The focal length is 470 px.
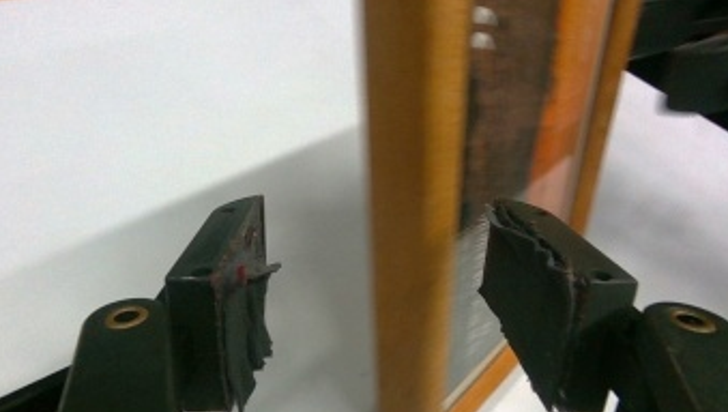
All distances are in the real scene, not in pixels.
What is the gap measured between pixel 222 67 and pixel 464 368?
0.24 meters

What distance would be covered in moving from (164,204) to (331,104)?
0.13 meters

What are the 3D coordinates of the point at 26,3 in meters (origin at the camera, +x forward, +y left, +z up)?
(0.286, 0.215, 0.130)

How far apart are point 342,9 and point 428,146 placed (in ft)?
1.14

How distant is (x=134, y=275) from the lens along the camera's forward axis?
188 millimetres

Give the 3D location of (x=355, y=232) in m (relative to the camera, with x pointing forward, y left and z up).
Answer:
(0.240, 0.005, -0.014)

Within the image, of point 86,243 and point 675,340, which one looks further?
point 86,243

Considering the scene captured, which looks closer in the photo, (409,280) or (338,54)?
(409,280)

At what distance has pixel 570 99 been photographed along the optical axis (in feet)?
0.48

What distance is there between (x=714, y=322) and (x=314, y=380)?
14.4cm

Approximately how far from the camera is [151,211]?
8.32 inches

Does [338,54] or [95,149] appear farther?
[338,54]

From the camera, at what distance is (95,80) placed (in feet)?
0.84

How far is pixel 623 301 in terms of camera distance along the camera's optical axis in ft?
0.24

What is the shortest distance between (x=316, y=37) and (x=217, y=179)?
17.0 cm

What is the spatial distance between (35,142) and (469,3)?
223mm

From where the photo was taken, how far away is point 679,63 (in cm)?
16.5

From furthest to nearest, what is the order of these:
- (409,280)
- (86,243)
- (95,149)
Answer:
(95,149)
(86,243)
(409,280)

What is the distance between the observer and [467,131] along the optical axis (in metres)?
0.10

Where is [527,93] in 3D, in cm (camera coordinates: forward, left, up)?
(11.4, -3.9, 2.7)

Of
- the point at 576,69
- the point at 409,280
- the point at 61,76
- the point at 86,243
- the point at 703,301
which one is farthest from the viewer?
the point at 703,301

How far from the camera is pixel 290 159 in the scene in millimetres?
261

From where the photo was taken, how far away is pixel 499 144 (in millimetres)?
111
